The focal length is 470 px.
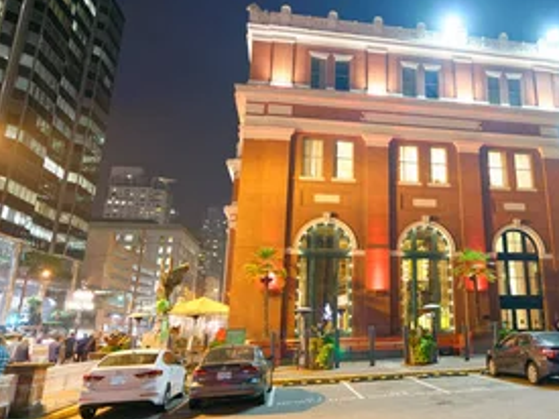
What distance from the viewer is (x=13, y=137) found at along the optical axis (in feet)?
250

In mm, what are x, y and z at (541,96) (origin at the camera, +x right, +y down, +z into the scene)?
(18068, -7800, 29152)

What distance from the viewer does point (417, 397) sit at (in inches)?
478

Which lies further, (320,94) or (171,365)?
(320,94)

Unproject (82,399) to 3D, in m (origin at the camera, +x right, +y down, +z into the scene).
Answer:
(-4.21, 4.32, 12.39)

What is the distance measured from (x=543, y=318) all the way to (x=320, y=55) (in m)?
21.1

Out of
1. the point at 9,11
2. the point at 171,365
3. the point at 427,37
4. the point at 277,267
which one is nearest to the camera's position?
the point at 171,365

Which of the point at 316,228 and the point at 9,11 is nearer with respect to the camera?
the point at 316,228

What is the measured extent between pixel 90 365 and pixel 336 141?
16.5 m

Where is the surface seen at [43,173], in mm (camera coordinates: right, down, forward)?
(-34242, -5714, 83837)

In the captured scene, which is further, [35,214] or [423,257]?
[35,214]

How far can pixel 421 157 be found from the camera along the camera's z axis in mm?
27864

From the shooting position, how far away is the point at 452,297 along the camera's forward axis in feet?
83.2

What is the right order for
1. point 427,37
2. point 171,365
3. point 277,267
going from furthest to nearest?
point 427,37 → point 277,267 → point 171,365

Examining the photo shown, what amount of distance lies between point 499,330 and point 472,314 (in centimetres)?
177

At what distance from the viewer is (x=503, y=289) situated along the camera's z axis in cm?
2591

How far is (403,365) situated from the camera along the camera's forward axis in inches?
823

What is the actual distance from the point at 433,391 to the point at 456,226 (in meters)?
15.5

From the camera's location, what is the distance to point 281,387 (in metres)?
16.6

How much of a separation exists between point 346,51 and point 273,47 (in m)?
4.53

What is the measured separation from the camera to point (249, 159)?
27.4 meters

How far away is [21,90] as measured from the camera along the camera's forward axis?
77149 mm

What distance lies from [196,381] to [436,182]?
1963 centimetres
